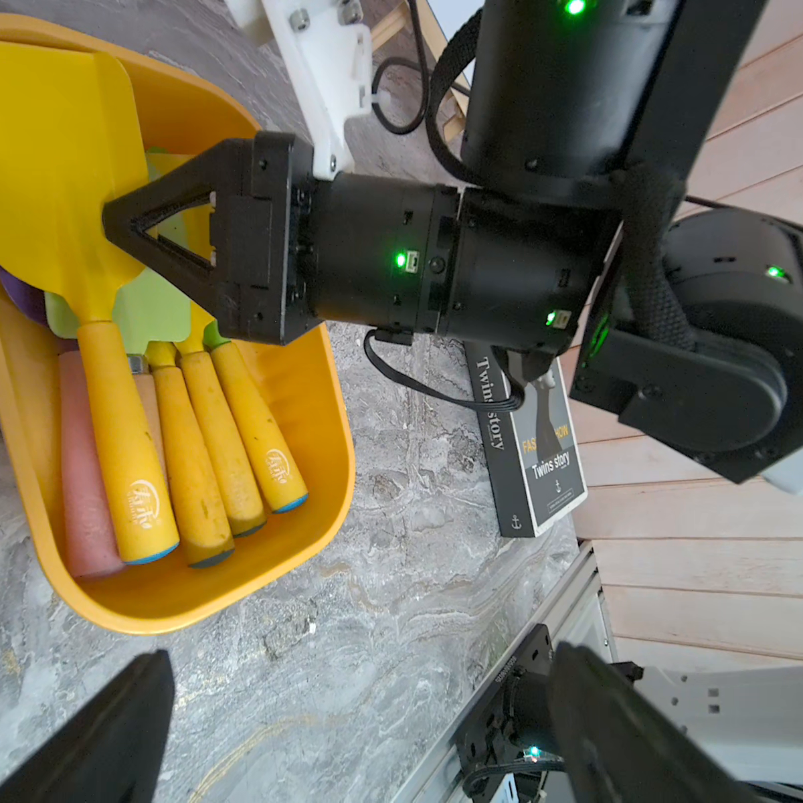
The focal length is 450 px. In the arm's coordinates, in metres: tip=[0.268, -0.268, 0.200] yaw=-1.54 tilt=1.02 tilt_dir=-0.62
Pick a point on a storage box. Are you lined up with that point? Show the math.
Storage box: at (162, 611)
Spot straight below the gripper: (144, 611)
Offset right in the picture ~ 0.009 m
Offset up in the picture ~ -0.001 m
Picture right, in the arm's axes = (cos(yaw), sin(yaw)) = (cos(-1.54), sin(-1.54)) = (0.031, -1.000)
Picture up, in the arm's axes = (-sin(yaw), cos(yaw)) = (1.000, 0.031)
Move = offset right * picture right + offset up * picture up = 0.009 * (0.031, -1.000) + (-0.001) * (1.000, 0.031) = (-0.001, -0.009) m
New position = tip + move = (0.268, -0.268) + (-0.001, -0.009) = (0.267, -0.277) m
Distance to move = sqrt((-0.001)**2 + (-0.009)**2) = 0.009 m
Lined up (within 0.02 m)? 0.009 < 0.02, so yes
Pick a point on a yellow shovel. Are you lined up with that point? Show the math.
Yellow shovel: at (38, 139)
Spot straight below the gripper: (144, 611)
Offset right in the picture ~ -0.064 m
Offset up in the picture ~ 0.163 m
Picture right, in the arm's axes = (cos(yaw), sin(yaw)) = (cos(-1.54), sin(-1.54)) = (0.031, -1.000)
Picture up, in the arm's axes = (-sin(yaw), cos(yaw)) = (1.000, 0.031)
Move = offset right * picture right + offset up * picture up = -0.064 * (0.031, -1.000) + 0.163 * (1.000, 0.031) = (0.161, 0.069) m
New position = tip + move = (0.268, -0.268) + (0.161, 0.069) = (0.429, -0.199) m
Distance to move = sqrt(0.161**2 + 0.069**2) = 0.175 m
Lined up (within 0.02 m)? 0.175 >= 0.02, so no
